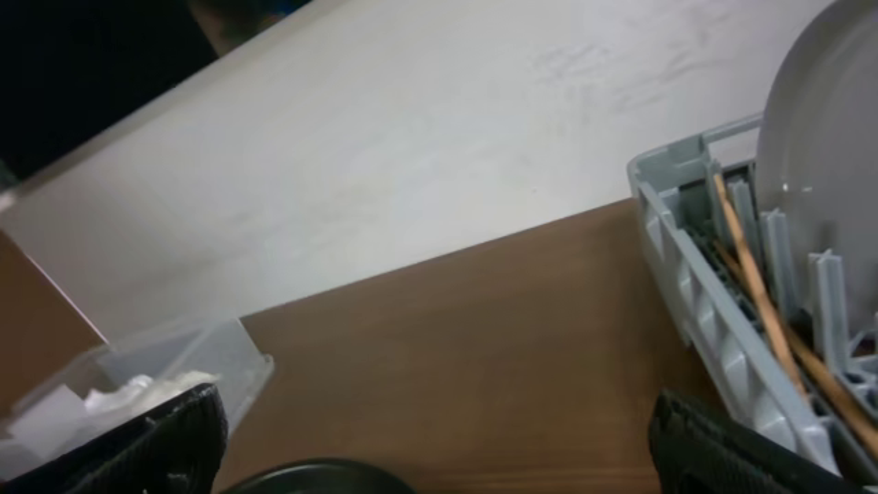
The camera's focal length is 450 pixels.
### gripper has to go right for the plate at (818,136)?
Yes.

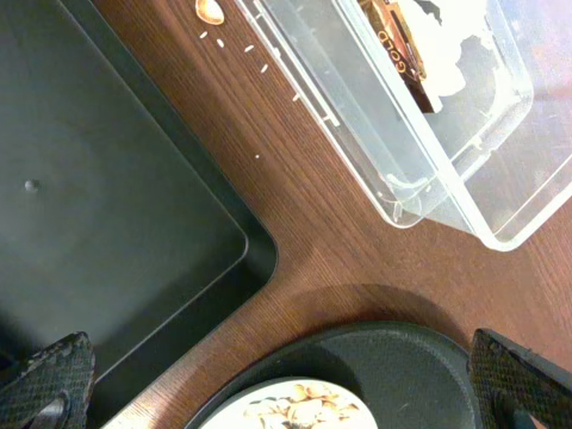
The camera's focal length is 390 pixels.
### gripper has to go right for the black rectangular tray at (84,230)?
No.

